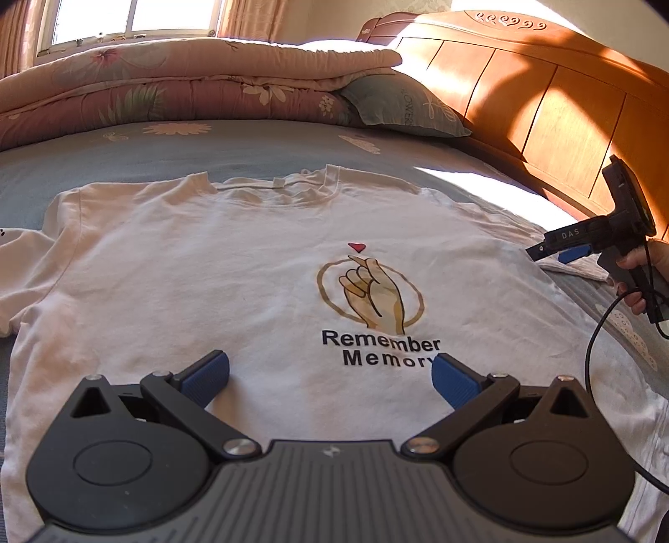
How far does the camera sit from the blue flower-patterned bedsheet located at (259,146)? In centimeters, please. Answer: The range from the camera to the blue flower-patterned bedsheet located at (259,146) is 47.8 cm.
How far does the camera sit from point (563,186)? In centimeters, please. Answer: The range from the camera to point (563,186) is 67.3 cm.
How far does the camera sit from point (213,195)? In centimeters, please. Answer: The range from the camera to point (213,195) is 29.7 cm.
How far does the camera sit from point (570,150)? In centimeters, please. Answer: The range from the camera to point (570,150) is 63.6 cm.
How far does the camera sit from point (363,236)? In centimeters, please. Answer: The range from the camera to point (363,236) is 28.0 cm.
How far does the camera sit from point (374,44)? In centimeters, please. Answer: The range from the camera to point (374,44) is 123.2 cm.
